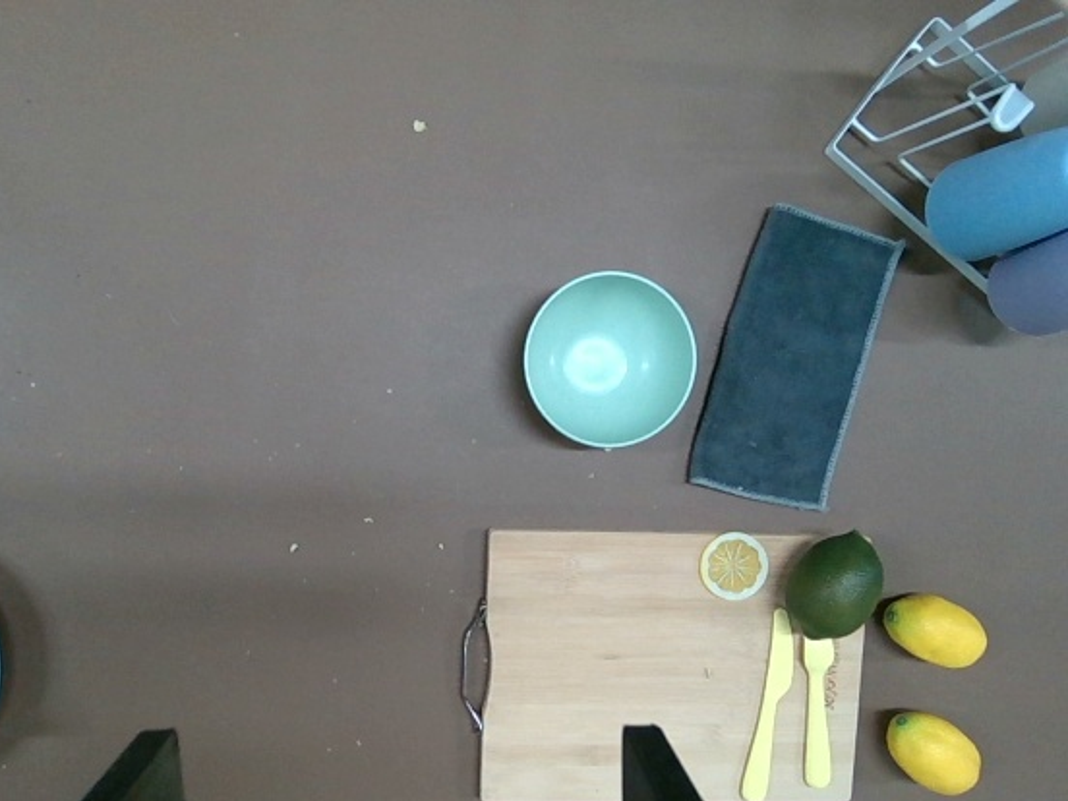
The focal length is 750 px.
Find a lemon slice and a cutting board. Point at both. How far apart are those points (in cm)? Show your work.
Lemon slice: at (730, 565), depth ≈ 62.9 cm
Cutting board: at (610, 637), depth ≈ 63.0 cm
Offset in the image plane ≈ 11.8 cm
Depth offset = 63.0 − 62.9 = 0.1 cm
Total distance = √(offset in the image plane² + depth offset²) = √(11.8² + 0.1²) = 11.8 cm
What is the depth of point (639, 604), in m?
0.63
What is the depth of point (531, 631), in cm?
62.7
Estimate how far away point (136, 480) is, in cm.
61.4
